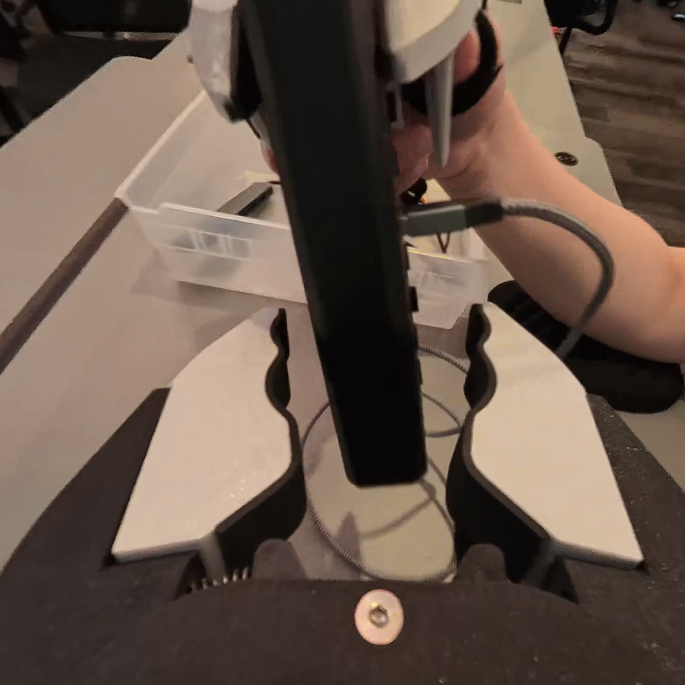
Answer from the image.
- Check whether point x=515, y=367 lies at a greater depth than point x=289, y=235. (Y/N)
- N
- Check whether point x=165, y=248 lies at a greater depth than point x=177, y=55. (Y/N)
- N
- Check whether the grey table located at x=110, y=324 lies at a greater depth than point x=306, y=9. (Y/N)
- Y
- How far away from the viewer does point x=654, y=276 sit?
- 305 mm
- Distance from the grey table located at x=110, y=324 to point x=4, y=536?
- 165 mm
